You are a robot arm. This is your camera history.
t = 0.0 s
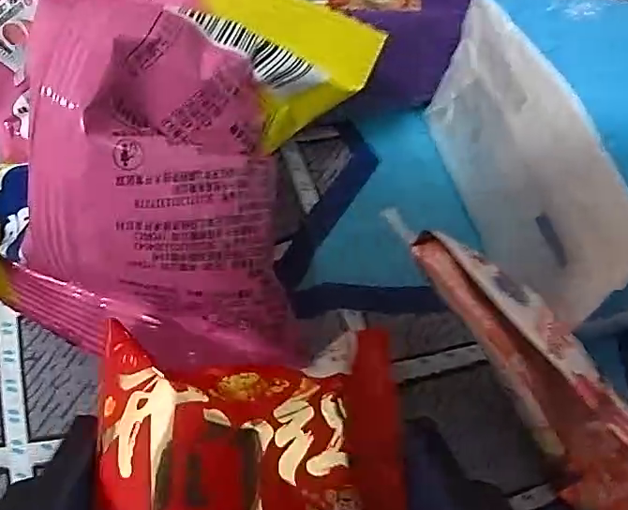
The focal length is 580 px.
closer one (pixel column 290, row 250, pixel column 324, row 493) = pixel column 324, row 493
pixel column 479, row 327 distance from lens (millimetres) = 107
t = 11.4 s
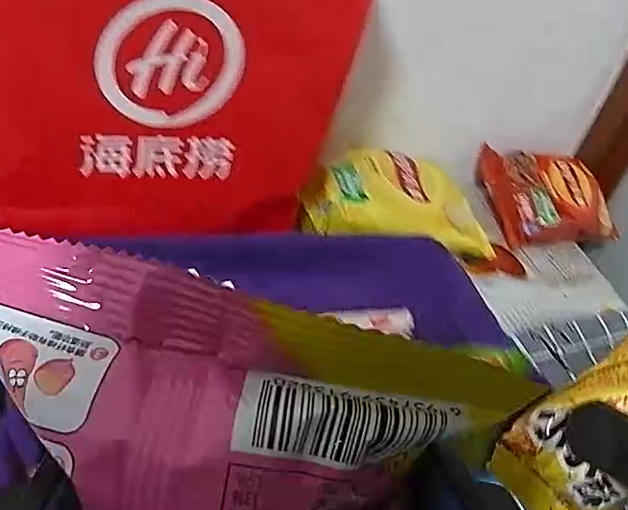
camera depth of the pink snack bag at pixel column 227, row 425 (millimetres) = 85
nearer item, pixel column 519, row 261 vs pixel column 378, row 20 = pixel column 378, row 20
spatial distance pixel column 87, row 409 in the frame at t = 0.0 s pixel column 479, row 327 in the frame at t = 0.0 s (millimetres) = 86
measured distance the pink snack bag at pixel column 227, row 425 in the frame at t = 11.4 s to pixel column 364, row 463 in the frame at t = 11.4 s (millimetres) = 25
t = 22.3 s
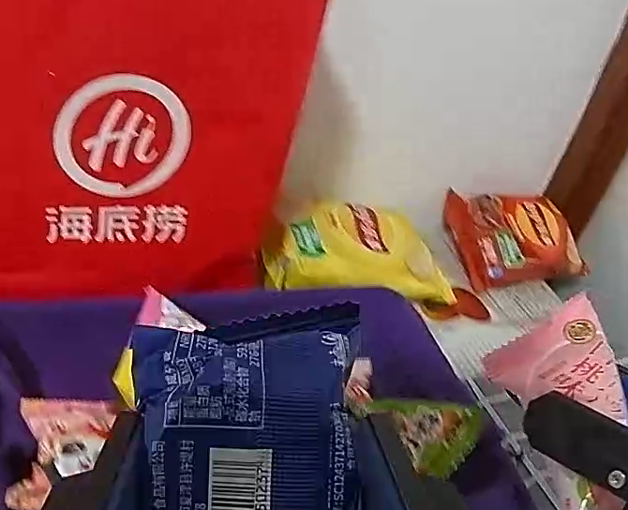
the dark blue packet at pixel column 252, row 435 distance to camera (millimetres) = 107
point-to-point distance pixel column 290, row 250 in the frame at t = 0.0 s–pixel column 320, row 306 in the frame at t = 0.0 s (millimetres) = 17
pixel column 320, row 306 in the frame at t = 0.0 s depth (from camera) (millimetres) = 139
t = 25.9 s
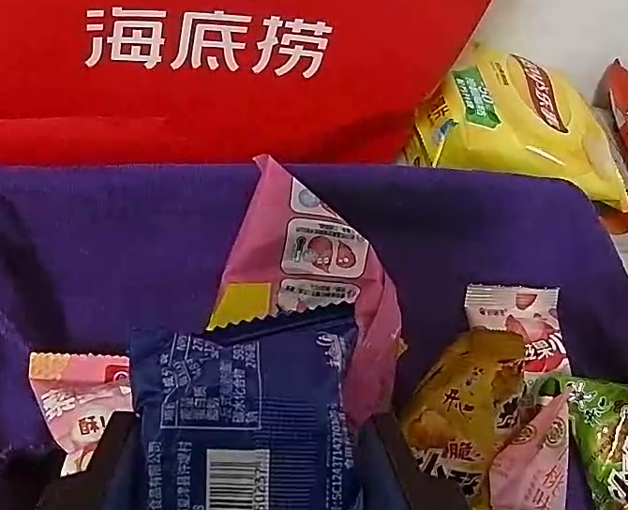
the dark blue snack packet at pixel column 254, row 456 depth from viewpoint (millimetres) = 106
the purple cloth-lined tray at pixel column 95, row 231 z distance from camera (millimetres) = 227
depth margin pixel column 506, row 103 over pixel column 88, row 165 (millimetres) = 98
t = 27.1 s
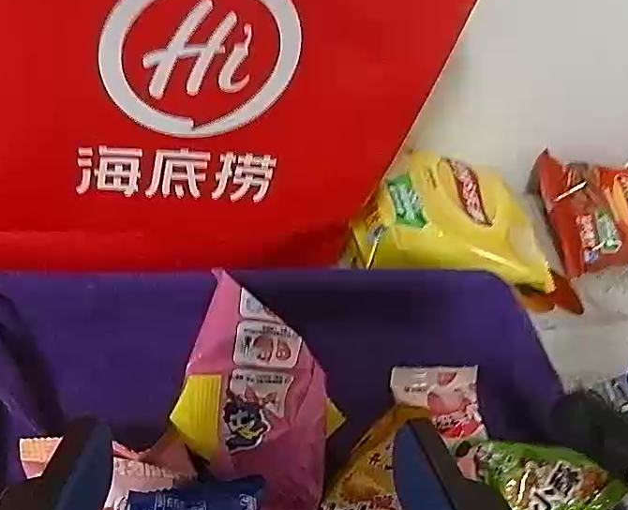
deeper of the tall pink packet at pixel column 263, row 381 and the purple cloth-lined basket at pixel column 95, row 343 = purple cloth-lined basket
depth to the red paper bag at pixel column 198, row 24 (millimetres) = 212
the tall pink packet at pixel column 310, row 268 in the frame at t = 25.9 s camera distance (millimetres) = 190
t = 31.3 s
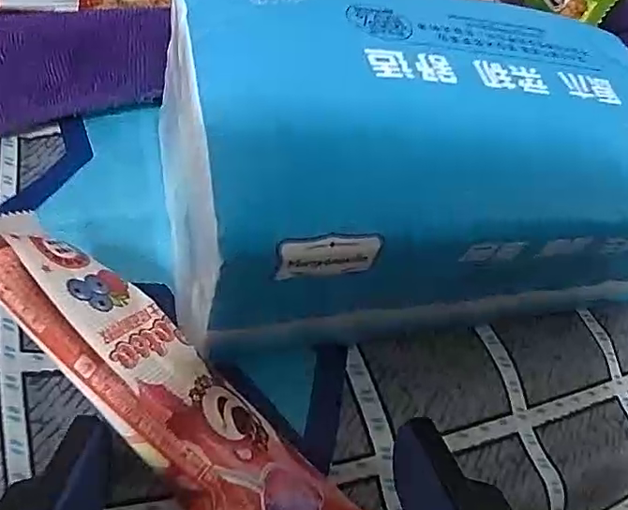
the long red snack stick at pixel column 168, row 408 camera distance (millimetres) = 102
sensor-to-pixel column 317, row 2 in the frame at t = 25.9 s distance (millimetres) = 205
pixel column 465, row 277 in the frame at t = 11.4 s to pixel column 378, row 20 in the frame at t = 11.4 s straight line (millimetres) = 227
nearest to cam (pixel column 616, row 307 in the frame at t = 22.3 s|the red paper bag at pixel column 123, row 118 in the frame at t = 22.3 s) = red paper bag at pixel column 123, row 118 in the frame at t = 22.3 s
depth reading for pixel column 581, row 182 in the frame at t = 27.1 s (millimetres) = 512
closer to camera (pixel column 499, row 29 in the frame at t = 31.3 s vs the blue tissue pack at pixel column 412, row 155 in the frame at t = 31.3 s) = blue tissue pack at pixel column 412, row 155 in the frame at t = 31.3 s
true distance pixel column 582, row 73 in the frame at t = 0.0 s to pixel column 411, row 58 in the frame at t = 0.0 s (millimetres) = 58
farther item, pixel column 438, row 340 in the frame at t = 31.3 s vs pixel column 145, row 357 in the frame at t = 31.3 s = pixel column 438, row 340 in the frame at t = 31.3 s
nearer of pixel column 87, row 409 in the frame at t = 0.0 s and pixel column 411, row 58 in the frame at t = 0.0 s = pixel column 87, row 409 in the frame at t = 0.0 s
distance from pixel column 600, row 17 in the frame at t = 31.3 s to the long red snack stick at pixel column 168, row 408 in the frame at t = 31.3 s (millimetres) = 218
